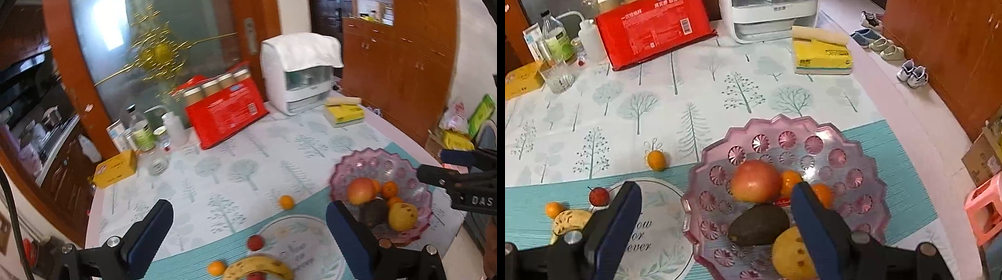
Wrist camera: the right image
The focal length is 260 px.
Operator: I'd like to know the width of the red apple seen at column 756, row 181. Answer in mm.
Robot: ~71 mm
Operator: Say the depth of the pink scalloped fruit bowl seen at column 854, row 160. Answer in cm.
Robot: ~33.4 cm
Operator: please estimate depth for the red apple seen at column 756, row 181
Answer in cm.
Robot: ~32.3 cm
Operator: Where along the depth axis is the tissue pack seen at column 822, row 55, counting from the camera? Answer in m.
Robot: ~0.515 m
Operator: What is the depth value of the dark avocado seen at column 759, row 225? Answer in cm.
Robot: ~29.5 cm
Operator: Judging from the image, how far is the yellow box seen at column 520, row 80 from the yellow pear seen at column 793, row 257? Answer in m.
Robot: ~0.841 m
